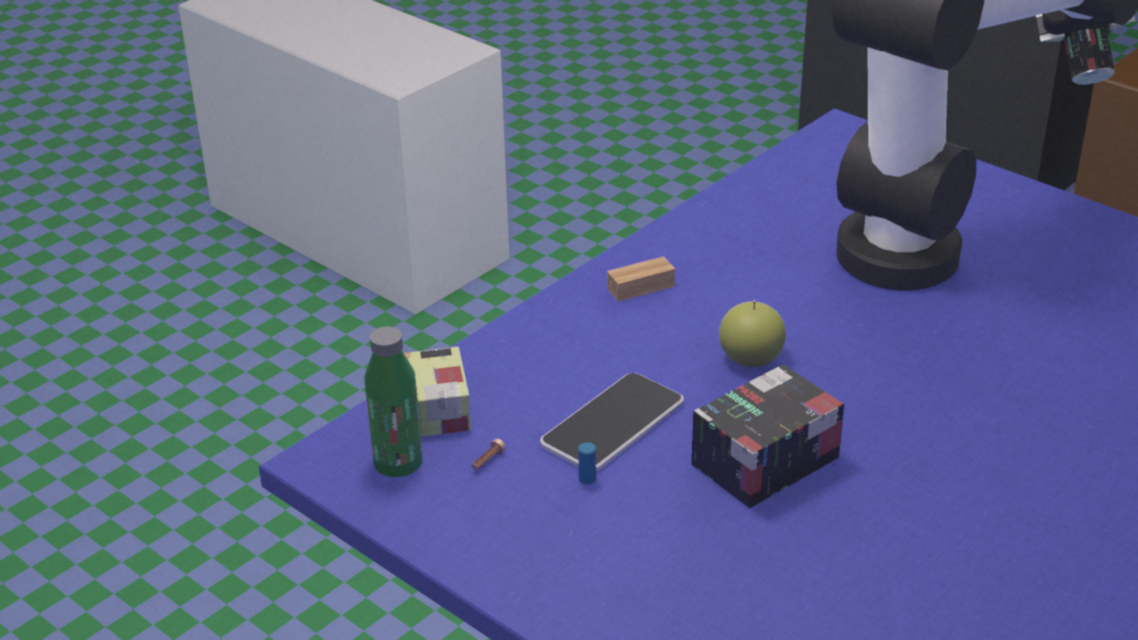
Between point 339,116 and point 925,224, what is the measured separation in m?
1.613

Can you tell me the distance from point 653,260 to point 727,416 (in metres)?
0.350

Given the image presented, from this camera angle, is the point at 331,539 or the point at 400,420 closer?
the point at 400,420

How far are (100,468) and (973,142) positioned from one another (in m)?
1.939

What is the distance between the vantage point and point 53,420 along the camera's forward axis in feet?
9.835

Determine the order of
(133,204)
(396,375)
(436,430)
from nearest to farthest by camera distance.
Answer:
(396,375) → (436,430) → (133,204)

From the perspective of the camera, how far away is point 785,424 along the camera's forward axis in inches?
60.51

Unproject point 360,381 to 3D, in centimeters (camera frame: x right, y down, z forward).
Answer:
(-39.3, 11.6, 308.2)

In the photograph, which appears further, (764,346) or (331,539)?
(331,539)

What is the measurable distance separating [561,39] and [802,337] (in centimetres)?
266.5

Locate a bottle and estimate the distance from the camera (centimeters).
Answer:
(392, 406), 153.8 centimeters

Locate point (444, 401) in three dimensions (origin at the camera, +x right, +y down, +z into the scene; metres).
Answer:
(-0.123, 0.080, 1.618)

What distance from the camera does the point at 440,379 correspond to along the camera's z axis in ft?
5.382

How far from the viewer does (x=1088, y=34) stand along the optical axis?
2.076 metres

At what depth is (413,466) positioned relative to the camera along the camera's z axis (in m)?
1.589

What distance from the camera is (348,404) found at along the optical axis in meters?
3.024

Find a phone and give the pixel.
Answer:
(613,420)

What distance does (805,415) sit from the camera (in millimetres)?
1548

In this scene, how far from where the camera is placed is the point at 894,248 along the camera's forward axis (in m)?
1.842
